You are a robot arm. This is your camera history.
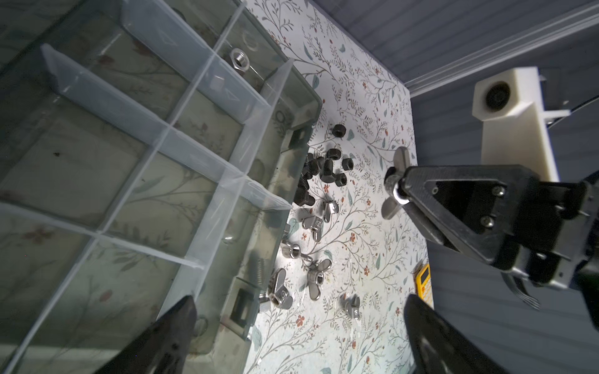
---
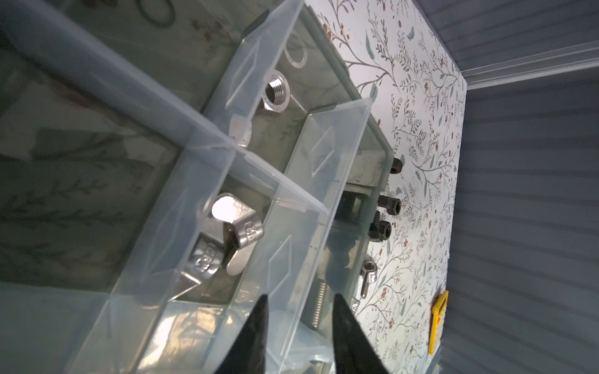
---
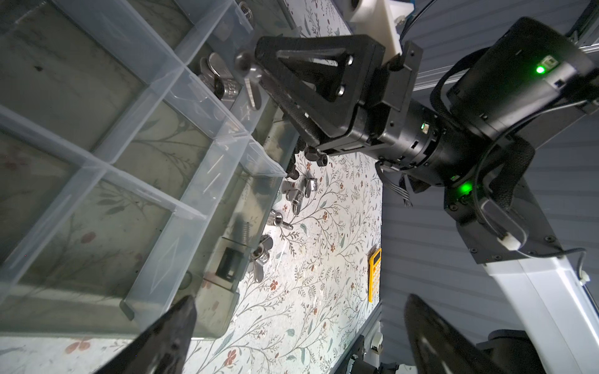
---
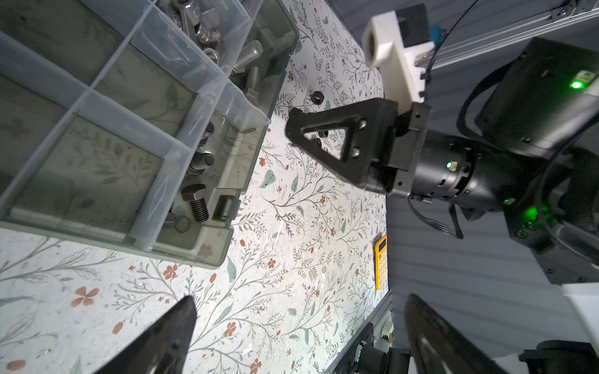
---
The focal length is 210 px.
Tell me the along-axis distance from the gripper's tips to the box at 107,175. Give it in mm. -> 94 millimeters
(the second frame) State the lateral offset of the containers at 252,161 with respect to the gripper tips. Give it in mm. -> left 17 millimeters
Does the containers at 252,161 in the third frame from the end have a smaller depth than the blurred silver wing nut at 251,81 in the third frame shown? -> yep
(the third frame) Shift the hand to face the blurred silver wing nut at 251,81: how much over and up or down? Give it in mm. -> left 35 millimeters / up 83 millimeters
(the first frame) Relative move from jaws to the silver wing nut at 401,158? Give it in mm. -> right 83 millimeters / up 32 millimeters / forward 98 millimeters
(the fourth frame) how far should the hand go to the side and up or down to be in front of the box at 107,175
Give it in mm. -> left 151 millimeters / up 21 millimeters
